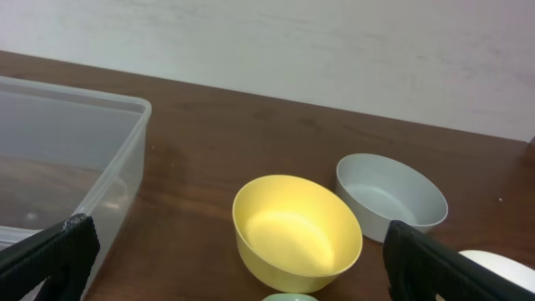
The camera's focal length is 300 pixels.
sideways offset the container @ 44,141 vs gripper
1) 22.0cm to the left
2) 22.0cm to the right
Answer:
1)
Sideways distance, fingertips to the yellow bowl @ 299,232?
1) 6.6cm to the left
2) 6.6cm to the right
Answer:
2)
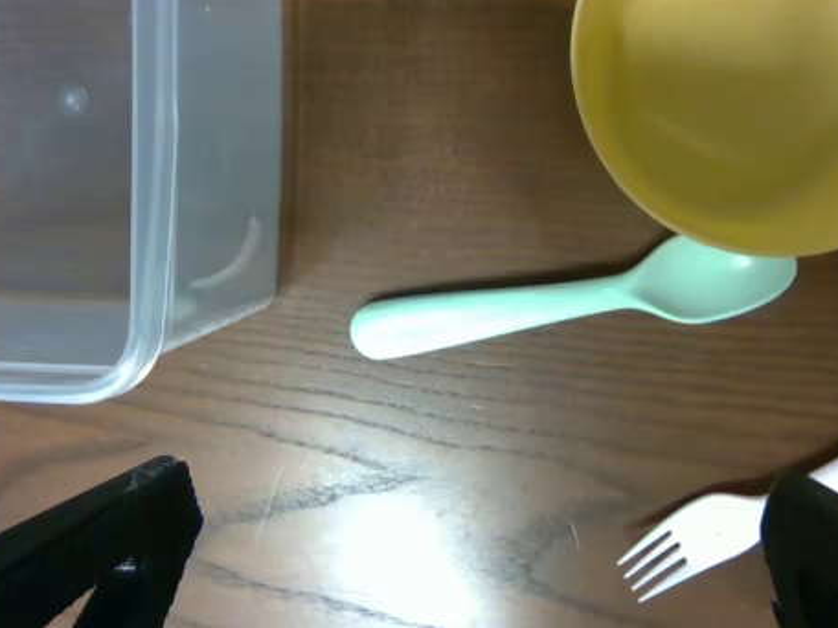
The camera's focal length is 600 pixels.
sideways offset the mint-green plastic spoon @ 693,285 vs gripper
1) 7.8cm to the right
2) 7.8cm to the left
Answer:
1)
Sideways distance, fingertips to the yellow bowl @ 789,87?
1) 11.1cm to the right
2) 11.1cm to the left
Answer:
1)
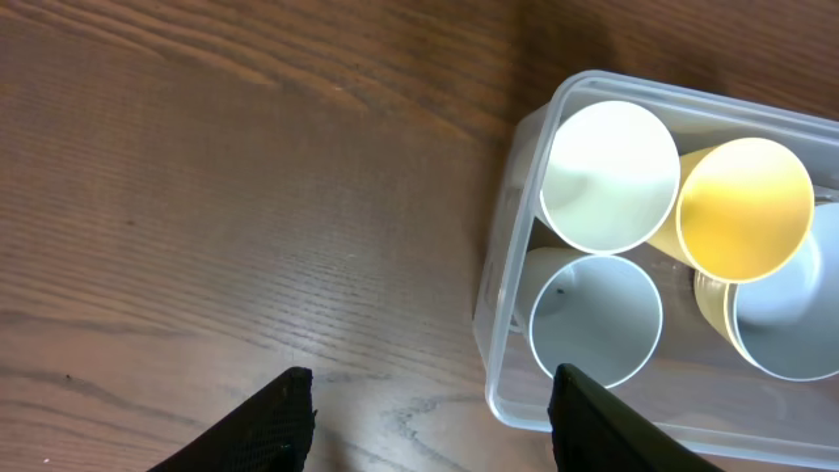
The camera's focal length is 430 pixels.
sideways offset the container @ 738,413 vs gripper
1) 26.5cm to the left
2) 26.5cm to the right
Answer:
2)
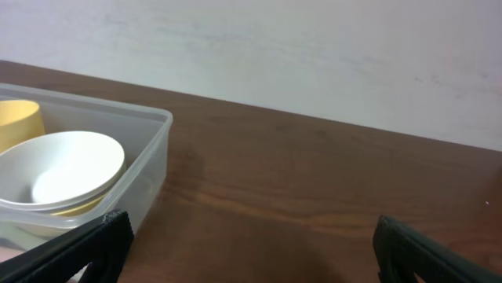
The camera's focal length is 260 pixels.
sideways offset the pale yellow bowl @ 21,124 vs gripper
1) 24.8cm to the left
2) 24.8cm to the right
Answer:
1)
